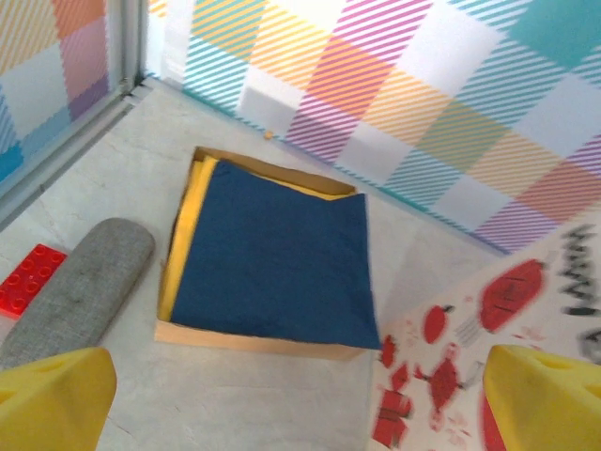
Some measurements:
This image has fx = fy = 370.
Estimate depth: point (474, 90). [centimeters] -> I'd estimate 45.5cm.
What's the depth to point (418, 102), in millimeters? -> Its depth is about 486mm.
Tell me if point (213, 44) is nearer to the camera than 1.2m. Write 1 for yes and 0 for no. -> 1
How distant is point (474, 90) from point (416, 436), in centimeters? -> About 39.4cm, straight-line.
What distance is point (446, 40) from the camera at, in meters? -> Roughly 0.424m.
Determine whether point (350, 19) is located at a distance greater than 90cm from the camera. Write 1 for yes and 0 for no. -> 0
